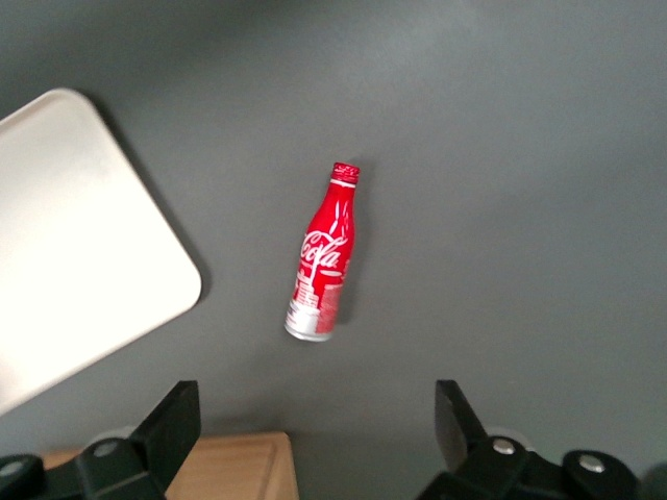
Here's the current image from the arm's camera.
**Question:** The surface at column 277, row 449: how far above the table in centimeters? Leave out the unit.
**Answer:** 5.4

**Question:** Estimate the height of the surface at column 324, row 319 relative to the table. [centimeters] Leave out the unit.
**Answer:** 4.8

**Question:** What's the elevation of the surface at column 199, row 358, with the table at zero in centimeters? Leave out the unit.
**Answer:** 0.0

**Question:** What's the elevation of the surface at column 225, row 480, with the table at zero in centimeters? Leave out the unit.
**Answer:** 9.8

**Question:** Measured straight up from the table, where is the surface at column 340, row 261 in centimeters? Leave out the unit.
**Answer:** 5.2

